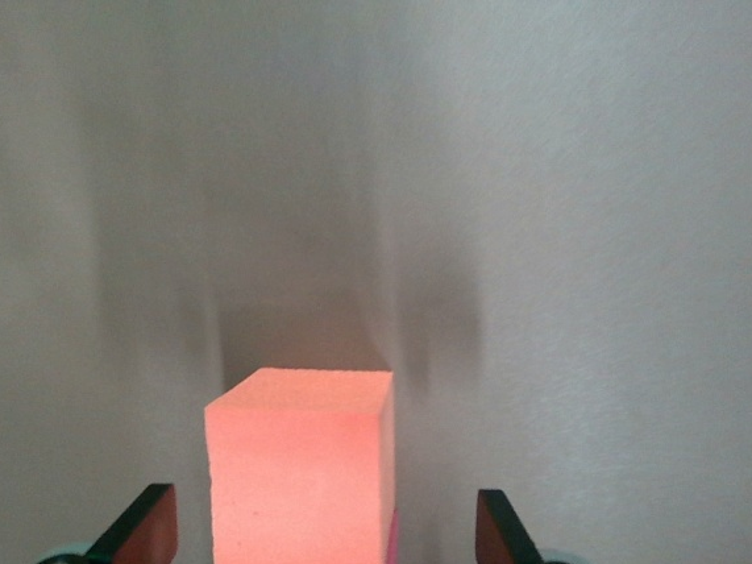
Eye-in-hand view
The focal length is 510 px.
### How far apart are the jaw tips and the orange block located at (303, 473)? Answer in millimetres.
15

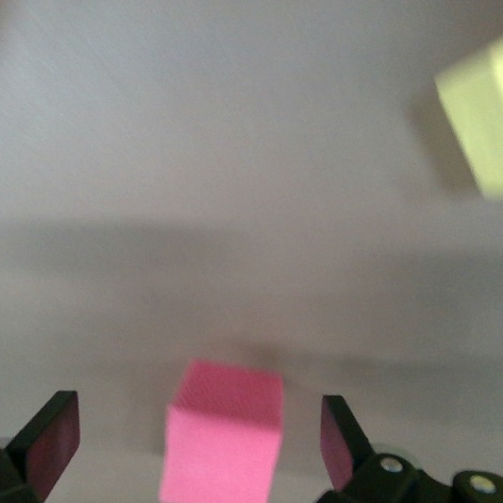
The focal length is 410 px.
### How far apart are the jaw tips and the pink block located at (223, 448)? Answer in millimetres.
58

